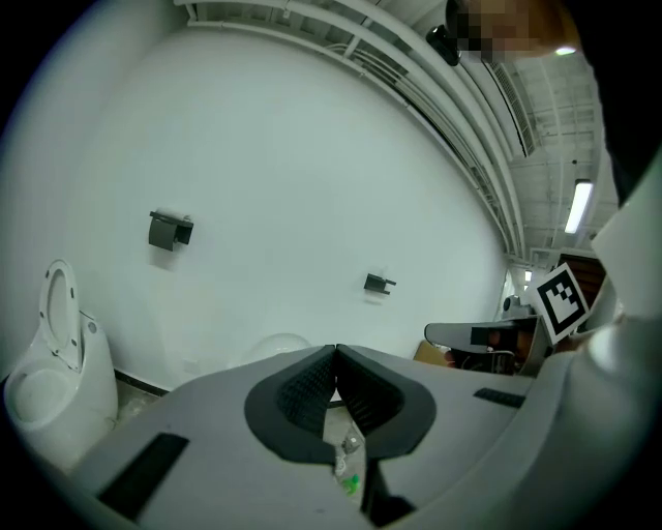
Prompt: Next, the distance between the spot at pixel x=400, y=256 and the spot at pixel x=408, y=252. (Unit: cm) Digits only.
Response: 8

Prompt: Next, the distance between the spot at pixel x=430, y=346 and the spot at pixel x=460, y=245. (Unit: cm) Digits only.
Response: 109

Prompt: Next, the distance between the spot at pixel x=199, y=171 and the spot at pixel x=302, y=260. (Unit: cm) Digits only.
Response: 66

Prompt: What's the depth of the spot at pixel x=460, y=245 in this frame? (Unit: cm) Digits only.
Response: 142

